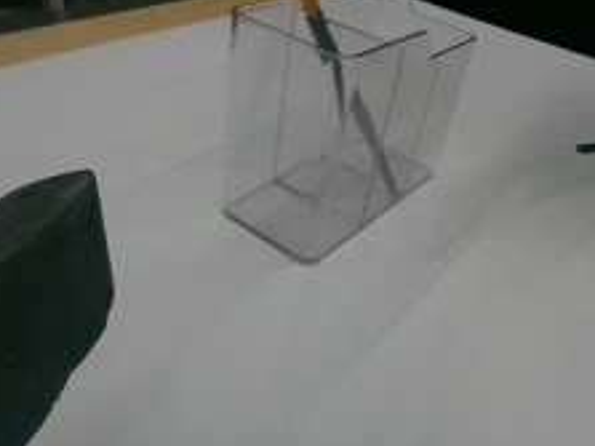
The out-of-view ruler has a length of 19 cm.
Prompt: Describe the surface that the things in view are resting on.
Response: They are on a flat white surface.

Prompt: Work out how far the holder near (340,121) is from the camera's viewpoint. Tell me briefly.
Response: About 227 millimeters from the camera.

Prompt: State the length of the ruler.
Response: 19 cm.

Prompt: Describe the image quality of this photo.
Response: Dim, slightly blurry and low resolution.

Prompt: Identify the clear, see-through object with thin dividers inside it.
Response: It is a transparent plastic organizer or holder with compartments.

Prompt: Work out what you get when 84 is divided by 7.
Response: 84 divided by 7 is 12.

Prompt: When you look at this photo, can you tell me which of the two, pixel (174,361) or pixel (220,108), is positioned farther away from the camera that took it? Answer in a sentence.
Response: It's pixel (220,108).

